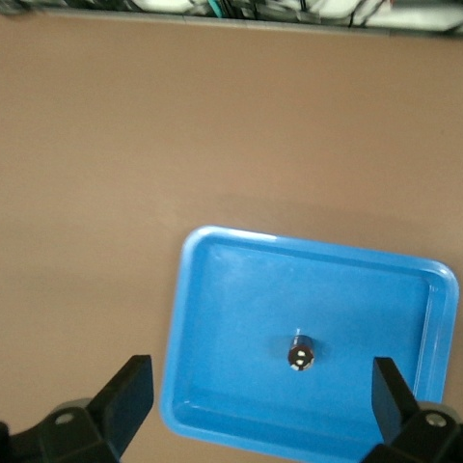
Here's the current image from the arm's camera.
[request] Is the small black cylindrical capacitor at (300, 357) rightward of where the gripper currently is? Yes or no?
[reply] yes
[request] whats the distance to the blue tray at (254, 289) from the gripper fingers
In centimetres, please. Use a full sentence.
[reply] The blue tray at (254, 289) sits 31.4 cm from the gripper's fingertips.
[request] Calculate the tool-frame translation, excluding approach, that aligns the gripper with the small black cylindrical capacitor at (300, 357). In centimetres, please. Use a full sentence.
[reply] Aligning the claw with the small black cylindrical capacitor at (300, 357) in the tool frame takes 2.7 cm to the right and 9.9 cm down.
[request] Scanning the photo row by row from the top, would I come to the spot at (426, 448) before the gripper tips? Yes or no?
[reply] No.
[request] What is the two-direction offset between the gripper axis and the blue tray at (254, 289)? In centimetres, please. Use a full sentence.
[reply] To center the blue tray at (254, 289) on the tool axis, the gripper moves 3.0 cm to the left and 3.4 cm down.
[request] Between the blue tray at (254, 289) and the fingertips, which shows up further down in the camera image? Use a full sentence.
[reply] In the camera image, the fingertips appear further down.
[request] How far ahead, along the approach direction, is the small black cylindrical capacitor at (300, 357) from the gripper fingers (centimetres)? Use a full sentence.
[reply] The forward offset of the small black cylindrical capacitor at (300, 357) from the gripper's fingertips along the tool axis is 25.3 cm.
